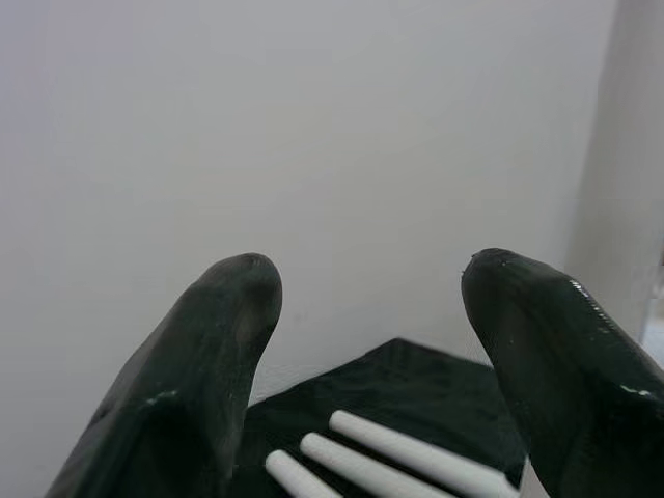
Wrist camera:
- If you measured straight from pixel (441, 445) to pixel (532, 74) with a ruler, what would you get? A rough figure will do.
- 72 cm.
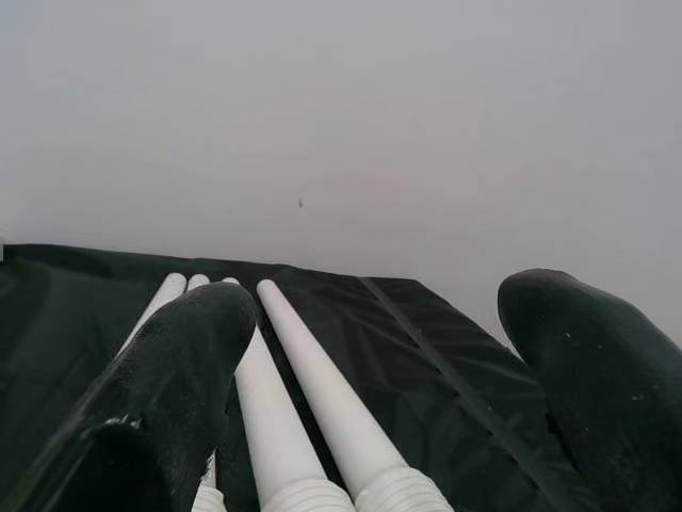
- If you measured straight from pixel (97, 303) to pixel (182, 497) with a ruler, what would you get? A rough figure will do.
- 47 cm.
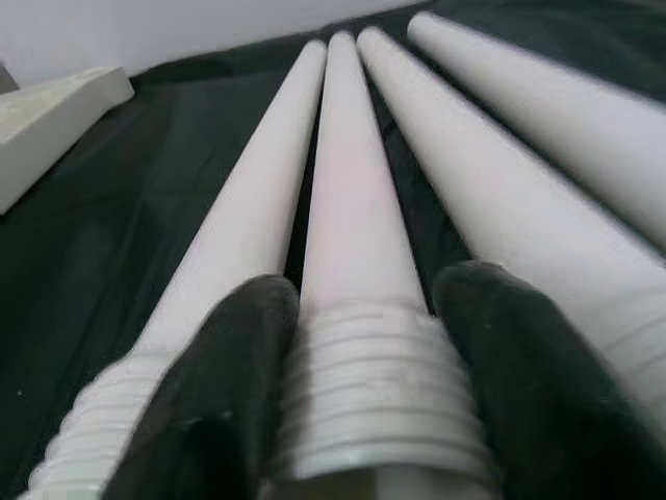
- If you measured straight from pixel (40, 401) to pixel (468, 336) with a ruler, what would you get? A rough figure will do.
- 17 cm.
